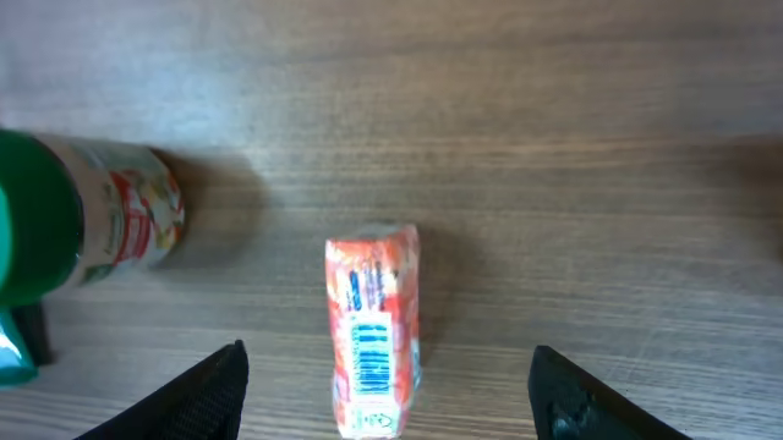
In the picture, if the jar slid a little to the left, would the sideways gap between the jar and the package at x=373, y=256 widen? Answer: yes
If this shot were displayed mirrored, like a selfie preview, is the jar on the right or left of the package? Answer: right
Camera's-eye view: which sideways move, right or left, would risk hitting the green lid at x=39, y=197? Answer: left
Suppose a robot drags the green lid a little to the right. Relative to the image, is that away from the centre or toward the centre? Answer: toward the centre
